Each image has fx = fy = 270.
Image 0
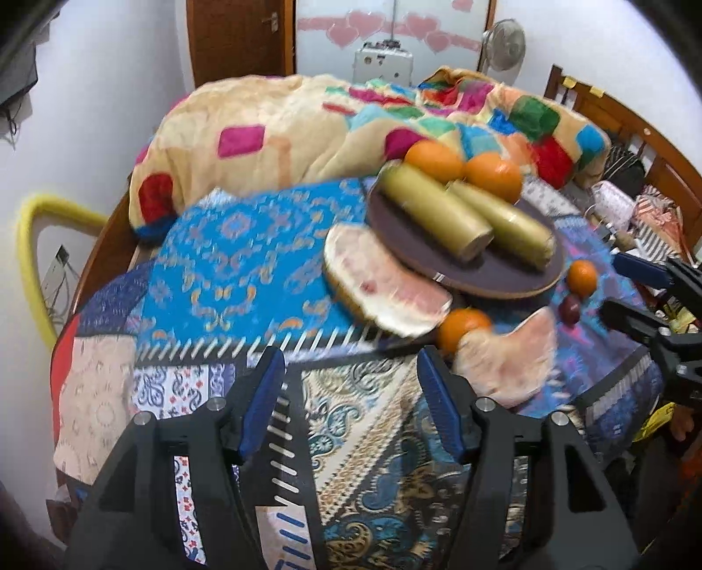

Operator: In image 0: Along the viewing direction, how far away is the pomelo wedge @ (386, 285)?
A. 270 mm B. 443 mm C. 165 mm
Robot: C
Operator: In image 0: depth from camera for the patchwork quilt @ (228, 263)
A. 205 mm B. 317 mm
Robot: A
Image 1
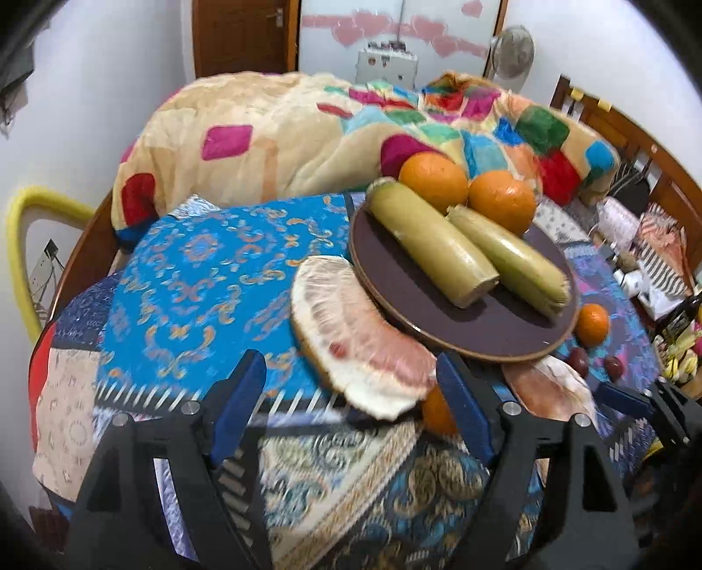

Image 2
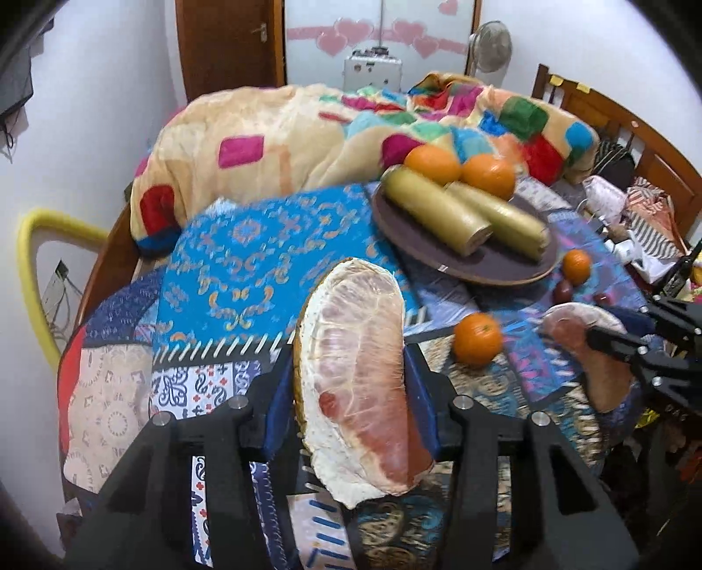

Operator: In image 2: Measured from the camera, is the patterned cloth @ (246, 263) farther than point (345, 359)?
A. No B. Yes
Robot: B
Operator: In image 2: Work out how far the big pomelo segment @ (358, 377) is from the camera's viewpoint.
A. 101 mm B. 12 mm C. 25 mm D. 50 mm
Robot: A
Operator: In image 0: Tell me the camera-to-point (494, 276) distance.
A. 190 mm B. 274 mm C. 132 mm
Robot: A
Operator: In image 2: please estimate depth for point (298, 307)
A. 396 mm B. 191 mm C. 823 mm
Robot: B
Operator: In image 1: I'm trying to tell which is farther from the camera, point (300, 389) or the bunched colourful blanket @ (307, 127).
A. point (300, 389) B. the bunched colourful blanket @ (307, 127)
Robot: B
